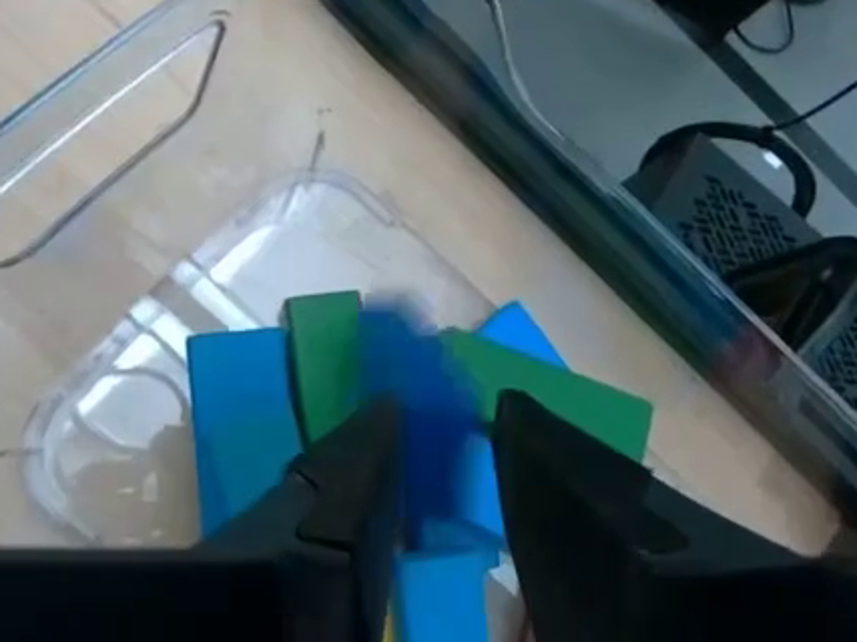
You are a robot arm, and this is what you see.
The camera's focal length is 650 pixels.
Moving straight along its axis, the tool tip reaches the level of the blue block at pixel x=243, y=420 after 71 mm.
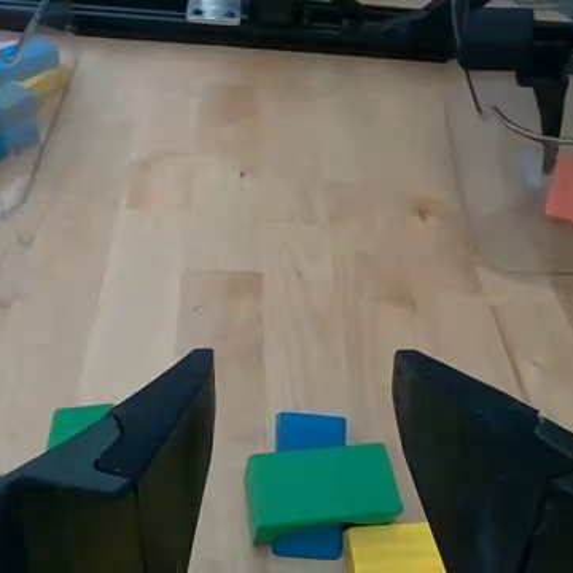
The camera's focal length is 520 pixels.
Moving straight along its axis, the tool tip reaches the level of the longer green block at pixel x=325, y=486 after 74 mm.
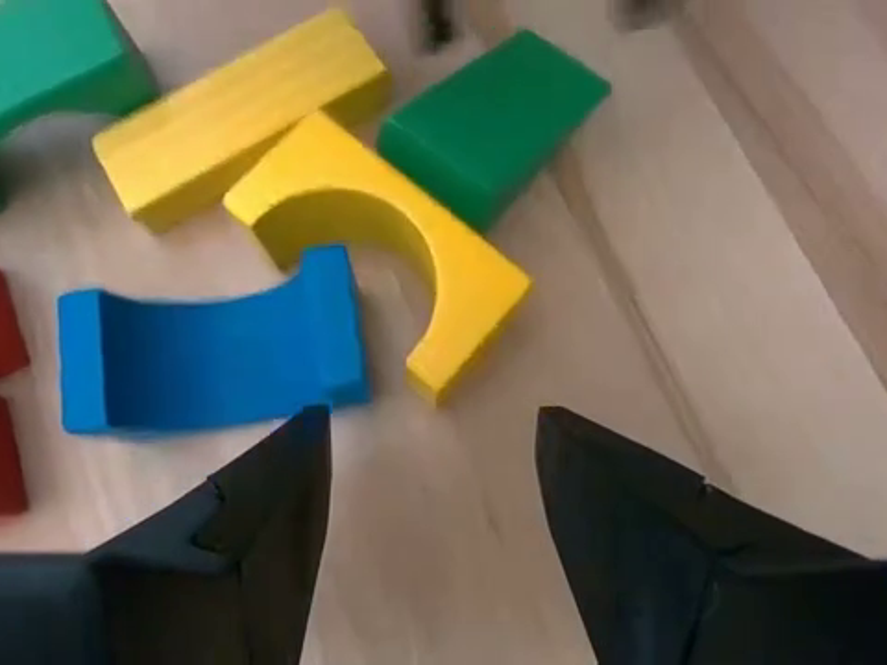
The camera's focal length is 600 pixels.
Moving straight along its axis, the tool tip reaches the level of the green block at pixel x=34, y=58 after 52 mm.
